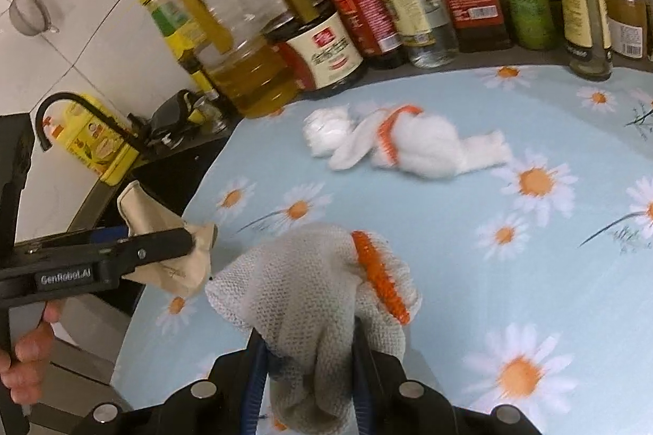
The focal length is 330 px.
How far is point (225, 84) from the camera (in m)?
0.412
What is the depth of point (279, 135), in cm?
38.9
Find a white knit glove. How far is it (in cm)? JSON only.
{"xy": [319, 323], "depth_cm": 10.0}
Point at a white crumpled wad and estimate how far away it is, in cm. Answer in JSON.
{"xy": [327, 137], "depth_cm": 28.5}
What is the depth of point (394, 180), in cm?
25.4
